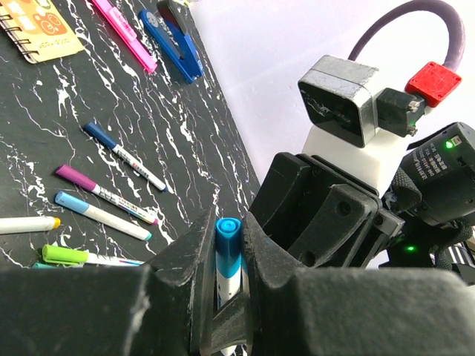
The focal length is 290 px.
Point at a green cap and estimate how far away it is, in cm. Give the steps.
Pixel: (53, 254)
Opposite edges: (42, 252), (87, 260)
Span in pixels = √((87 - 42)² + (260 - 252)²) = 46 px
Physical span ≈ 4.1 cm
Depth = focal length · physical span / span in pixels = 290 · 4.1 / 46 = 25.8 cm
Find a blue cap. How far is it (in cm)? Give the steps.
Pixel: (93, 129)
Opposite edges: (87, 124), (115, 145)
Span in pixels = √((115 - 87)² + (145 - 124)²) = 35 px
Physical span ≈ 4.0 cm
Depth = focal length · physical span / span in pixels = 290 · 4.0 / 35 = 33.1 cm
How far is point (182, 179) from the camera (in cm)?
48.1
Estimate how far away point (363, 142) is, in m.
0.162
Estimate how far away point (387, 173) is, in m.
0.161
